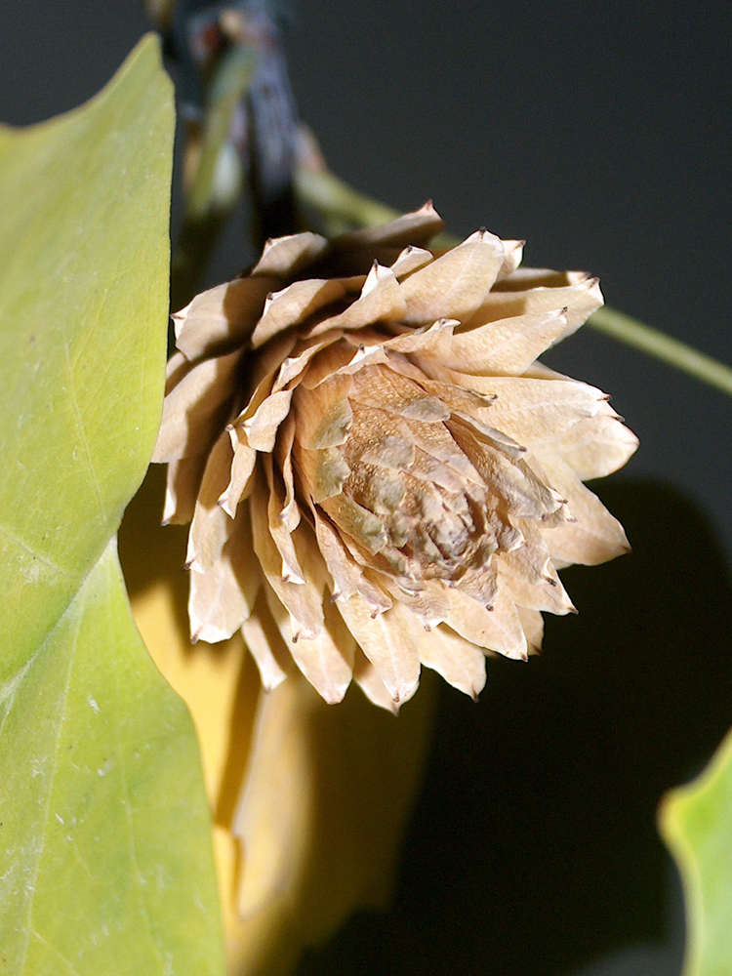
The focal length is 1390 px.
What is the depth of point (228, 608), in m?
0.12
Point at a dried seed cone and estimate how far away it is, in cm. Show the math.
Position in the image: (384, 455)
Edge pixels: (333, 701), (430, 205)
Size in pixels = √((430 − 333)² + (701 − 205)²) = 505 px
Physical size ≈ 4.4 cm
Distance from the camera = focal length × physical size ÷ size in pixels = 1390 × 4.4 ÷ 505 = 12.1 cm
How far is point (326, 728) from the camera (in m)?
0.15
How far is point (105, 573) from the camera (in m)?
0.12
